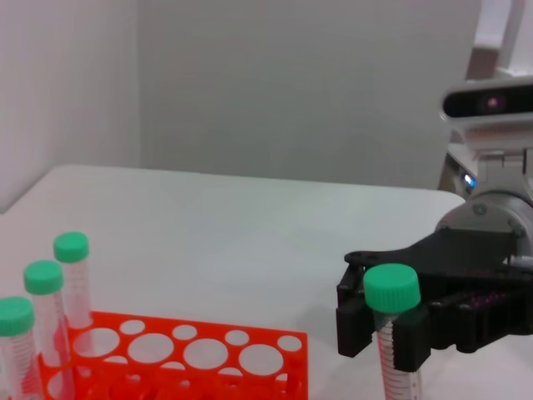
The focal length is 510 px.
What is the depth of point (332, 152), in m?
1.172
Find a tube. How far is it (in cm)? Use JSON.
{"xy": [394, 292], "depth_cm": 23.7}
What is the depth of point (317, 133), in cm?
115.4
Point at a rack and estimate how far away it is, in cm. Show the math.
Position in the image: (175, 353)
Edges: (72, 355), (307, 355)
Apparent size = 307 − 72 = 235 px
True size ≈ 15.0 cm
Distance from the camera = focal length × true size / apparent size = 510 × 15.0 / 235 = 32.6 cm
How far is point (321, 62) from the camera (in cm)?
108.9
